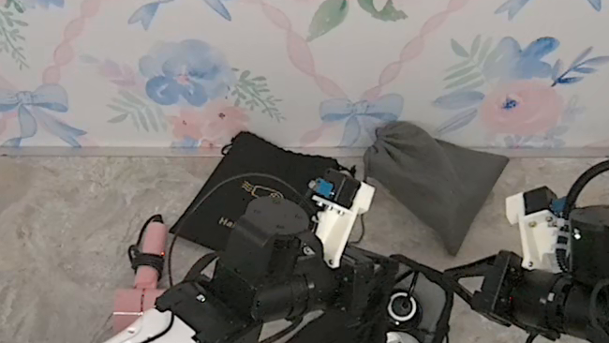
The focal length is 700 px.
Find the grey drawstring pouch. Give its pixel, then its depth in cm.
(402, 156), 112.7 cm
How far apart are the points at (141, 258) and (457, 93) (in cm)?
58.8
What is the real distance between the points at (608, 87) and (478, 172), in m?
0.27
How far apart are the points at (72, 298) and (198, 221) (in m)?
0.23
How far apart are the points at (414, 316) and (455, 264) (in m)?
0.08
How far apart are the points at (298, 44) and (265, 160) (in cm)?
20.9
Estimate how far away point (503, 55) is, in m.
1.12
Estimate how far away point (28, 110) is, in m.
1.20
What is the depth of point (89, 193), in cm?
117.2
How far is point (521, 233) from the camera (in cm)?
71.9
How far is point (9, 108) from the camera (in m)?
1.19
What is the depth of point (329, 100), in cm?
118.5
